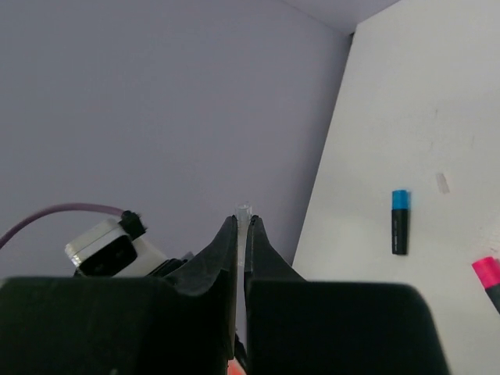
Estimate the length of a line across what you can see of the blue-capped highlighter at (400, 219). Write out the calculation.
Real span ≈ 10.5 cm
Opposite edges: (400, 190), (400, 255)
Span in the image = 255 − 190 = 65 px
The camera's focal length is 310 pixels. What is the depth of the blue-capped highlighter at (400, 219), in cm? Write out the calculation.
Depth = focal length × real span ÷ span in the image = 310 × 10.5 ÷ 65 = 50.1 cm
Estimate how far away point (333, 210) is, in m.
0.674
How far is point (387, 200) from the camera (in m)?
0.544
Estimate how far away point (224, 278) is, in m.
0.078
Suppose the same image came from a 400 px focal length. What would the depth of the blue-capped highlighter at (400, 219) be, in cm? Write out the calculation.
Depth = focal length × real span ÷ span in the image = 400 × 10.5 ÷ 65 = 64.6 cm
